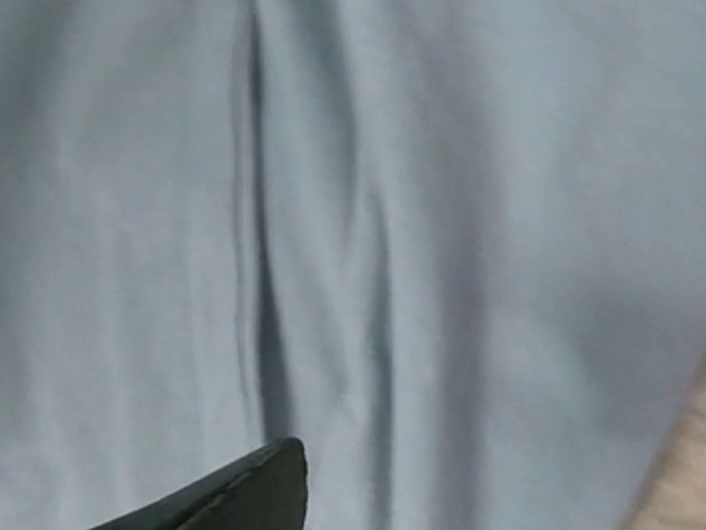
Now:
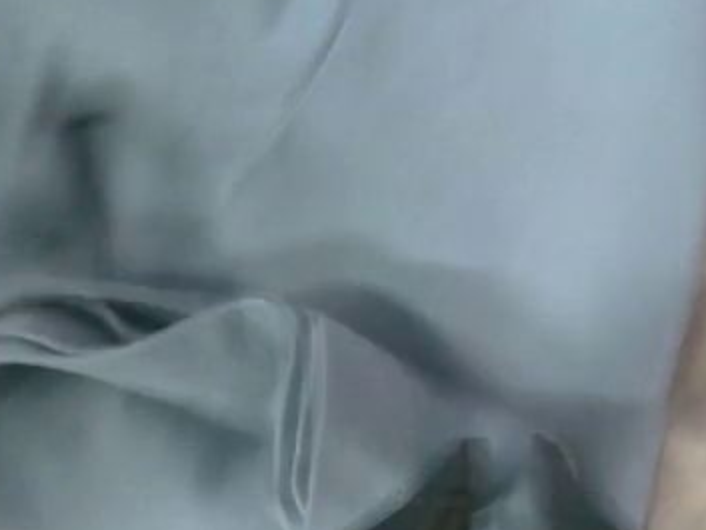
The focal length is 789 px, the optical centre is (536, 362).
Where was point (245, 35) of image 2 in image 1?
out of view
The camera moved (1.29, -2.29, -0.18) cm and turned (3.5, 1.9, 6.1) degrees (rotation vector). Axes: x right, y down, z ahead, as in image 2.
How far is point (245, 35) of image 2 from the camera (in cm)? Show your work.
Match in image 1: out of view, so can't triangulate
Depth by eye ≈ 17.8 cm
